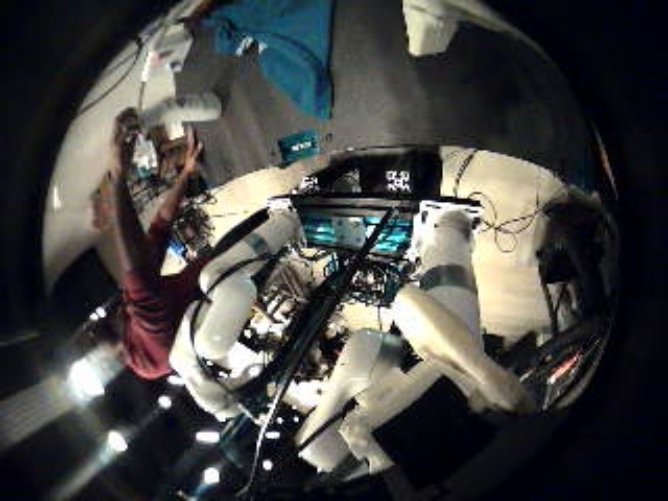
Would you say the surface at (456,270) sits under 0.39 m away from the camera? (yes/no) yes
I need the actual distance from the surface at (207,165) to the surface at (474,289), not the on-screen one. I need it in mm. ~798 mm
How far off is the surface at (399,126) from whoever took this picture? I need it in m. It's 0.162 m away.
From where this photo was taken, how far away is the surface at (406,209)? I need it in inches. About 12.2 in.
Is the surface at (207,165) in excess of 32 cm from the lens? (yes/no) yes
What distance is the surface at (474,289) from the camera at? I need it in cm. It's 16.4 cm away.
